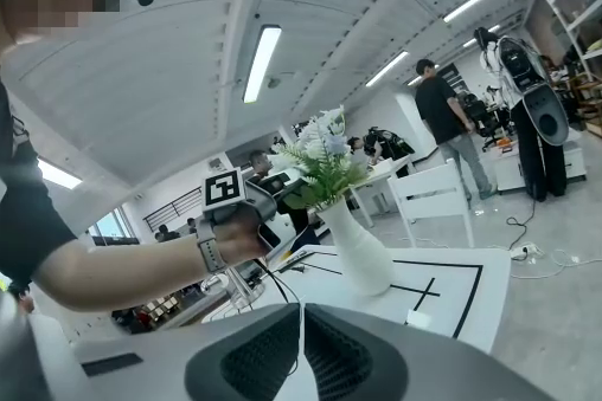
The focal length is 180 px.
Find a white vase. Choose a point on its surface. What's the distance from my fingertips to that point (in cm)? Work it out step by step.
Where the fingertips would meet: pixel (292, 301), depth: about 10.7 cm
White vase: pixel (366, 260), depth: about 30.6 cm
Forward = object depth - fingertip depth = 30.6 - 10.7 = 19.9 cm
Right of the fingertips: about 11.9 cm
Down from the fingertips: about 2.5 cm
Distance = sqrt(forward^2 + right^2 + down^2) = sqrt(19.9^2 + 11.9^2 + 2.5^2) = 23.3 cm
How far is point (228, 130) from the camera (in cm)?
327.0
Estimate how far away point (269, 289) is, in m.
0.623
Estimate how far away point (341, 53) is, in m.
2.362
